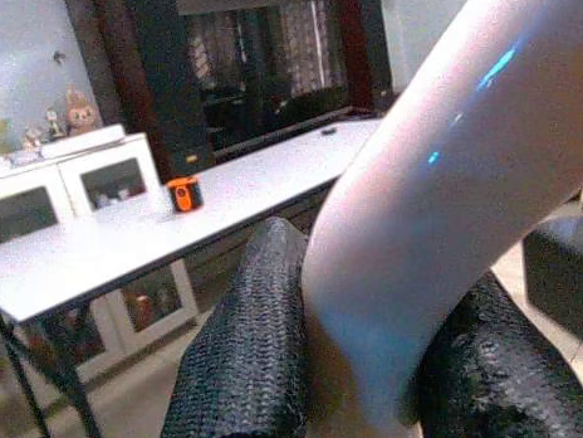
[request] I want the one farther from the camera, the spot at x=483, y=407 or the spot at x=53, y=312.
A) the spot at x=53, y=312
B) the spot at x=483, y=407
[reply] A
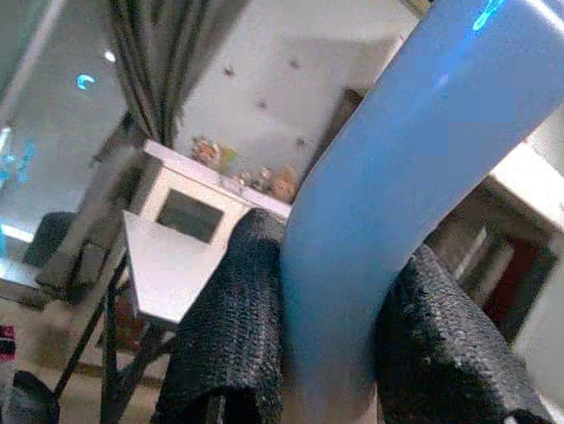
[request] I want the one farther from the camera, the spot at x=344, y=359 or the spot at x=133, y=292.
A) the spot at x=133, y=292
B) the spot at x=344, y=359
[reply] A
